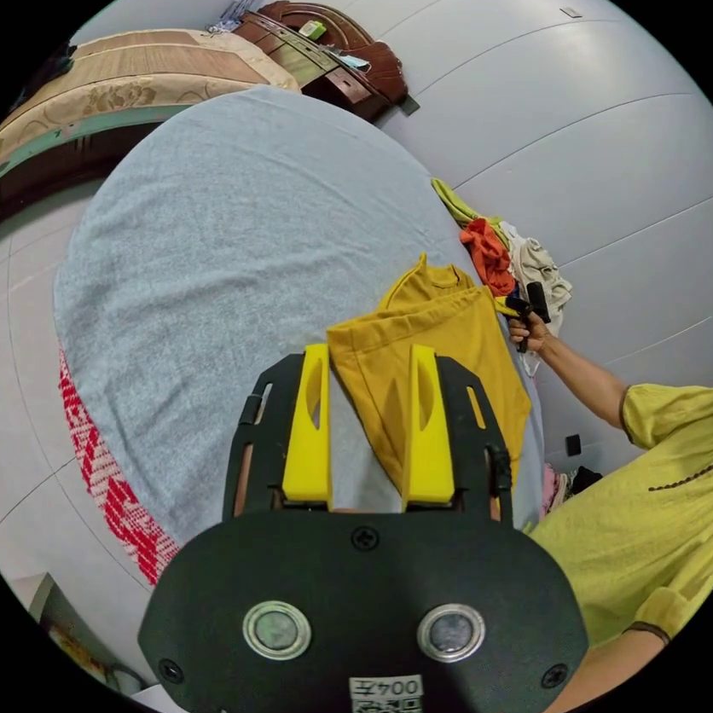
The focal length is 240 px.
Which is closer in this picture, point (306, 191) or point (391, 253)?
point (306, 191)

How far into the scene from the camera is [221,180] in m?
0.163

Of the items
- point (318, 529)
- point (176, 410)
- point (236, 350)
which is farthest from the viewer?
point (236, 350)

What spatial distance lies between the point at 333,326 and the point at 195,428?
13.5cm

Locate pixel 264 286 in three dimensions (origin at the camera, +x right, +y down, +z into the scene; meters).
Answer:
(-0.070, -0.053, 0.172)

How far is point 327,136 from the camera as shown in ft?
1.052

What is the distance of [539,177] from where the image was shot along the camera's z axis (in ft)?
2.553

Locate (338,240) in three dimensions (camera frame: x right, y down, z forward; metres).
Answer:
(-0.021, -0.128, 0.248)

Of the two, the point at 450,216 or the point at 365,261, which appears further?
the point at 450,216

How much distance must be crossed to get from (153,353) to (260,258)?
10.9 cm

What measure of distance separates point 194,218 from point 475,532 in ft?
0.761

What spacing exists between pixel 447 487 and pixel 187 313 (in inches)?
6.33

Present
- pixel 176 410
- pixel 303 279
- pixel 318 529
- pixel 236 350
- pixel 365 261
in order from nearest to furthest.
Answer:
1. pixel 318 529
2. pixel 176 410
3. pixel 236 350
4. pixel 303 279
5. pixel 365 261

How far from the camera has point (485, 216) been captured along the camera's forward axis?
1.033m

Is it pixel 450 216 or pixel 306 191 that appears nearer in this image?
pixel 306 191

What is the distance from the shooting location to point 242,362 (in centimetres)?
14.6

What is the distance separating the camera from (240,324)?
152mm

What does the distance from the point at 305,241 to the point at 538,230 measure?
1320 mm

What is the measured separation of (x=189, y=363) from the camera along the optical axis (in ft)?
0.401

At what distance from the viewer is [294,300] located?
188mm

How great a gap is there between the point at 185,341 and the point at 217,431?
0.185 ft

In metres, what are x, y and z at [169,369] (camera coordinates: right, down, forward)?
(-0.106, 0.008, 0.113)

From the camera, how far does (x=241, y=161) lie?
0.183m
